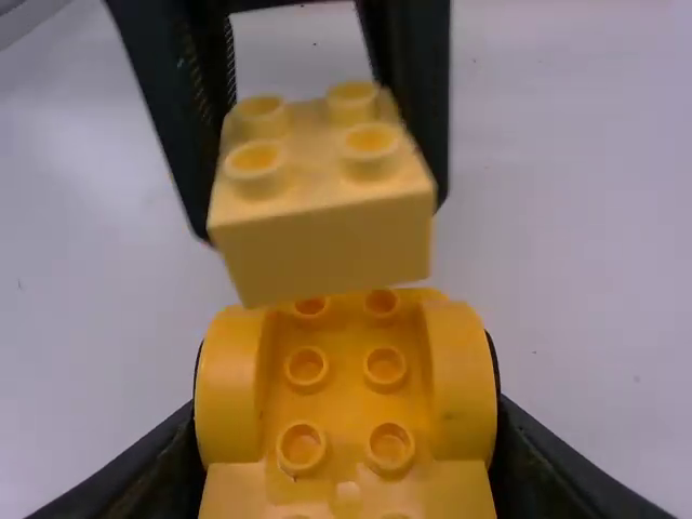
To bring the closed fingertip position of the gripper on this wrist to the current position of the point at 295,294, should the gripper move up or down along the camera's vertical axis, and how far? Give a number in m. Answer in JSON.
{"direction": "up", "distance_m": 0.030}

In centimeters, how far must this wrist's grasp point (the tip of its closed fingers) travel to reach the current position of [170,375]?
5.4

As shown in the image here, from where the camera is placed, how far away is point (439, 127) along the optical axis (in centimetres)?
6.9

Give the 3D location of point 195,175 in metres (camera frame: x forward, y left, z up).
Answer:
(0.068, 0.024, 0.014)

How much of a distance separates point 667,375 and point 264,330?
100 mm

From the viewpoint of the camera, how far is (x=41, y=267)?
149 mm

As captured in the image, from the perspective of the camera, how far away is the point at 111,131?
0.210 m

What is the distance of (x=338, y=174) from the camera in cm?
6.5

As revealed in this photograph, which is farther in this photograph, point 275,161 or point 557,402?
point 557,402

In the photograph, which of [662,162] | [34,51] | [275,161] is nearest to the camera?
[275,161]

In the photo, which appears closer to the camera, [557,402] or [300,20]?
[557,402]

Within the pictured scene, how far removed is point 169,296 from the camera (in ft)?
0.444

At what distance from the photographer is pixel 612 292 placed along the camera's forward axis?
12.4 centimetres

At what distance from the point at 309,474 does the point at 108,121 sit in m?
0.215

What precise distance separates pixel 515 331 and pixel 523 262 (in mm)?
27

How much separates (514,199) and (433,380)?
0.326 ft

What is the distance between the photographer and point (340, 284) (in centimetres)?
7.1

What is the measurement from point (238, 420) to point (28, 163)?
190 millimetres

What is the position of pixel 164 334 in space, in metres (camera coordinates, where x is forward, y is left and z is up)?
(0.126, 0.054, -0.021)

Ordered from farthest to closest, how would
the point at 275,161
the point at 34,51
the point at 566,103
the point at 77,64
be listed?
the point at 34,51 > the point at 77,64 > the point at 566,103 > the point at 275,161

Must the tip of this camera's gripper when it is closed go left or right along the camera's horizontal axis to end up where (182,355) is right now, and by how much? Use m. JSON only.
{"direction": "left", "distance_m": 0.048}

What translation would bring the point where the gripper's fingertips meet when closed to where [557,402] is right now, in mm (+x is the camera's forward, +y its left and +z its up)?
(8, -51, 1)

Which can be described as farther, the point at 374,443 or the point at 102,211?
the point at 102,211

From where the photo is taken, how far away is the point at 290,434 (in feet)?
0.257

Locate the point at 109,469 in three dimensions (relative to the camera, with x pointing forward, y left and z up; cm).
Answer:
(6.3, 3.6, -3.1)

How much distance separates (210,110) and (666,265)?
0.137m

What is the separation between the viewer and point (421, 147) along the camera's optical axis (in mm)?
70
